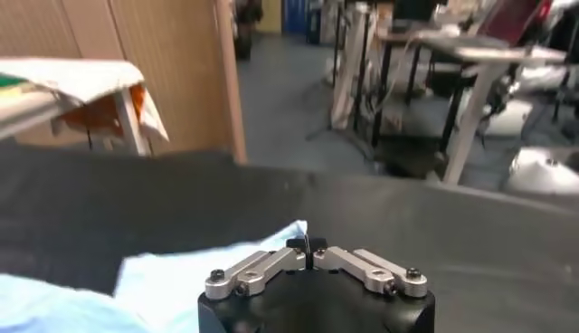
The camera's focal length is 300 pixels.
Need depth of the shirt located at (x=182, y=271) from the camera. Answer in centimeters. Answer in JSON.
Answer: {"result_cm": 27.4}
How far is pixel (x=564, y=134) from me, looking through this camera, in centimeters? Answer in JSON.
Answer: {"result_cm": 239.4}
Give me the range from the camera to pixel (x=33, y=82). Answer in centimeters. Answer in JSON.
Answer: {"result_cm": 73.5}
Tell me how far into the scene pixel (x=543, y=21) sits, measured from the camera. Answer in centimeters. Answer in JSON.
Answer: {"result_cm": 113.2}
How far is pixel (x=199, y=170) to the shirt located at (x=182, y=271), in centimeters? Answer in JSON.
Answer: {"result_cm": 16.4}
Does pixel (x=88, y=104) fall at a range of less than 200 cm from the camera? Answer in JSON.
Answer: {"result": true}
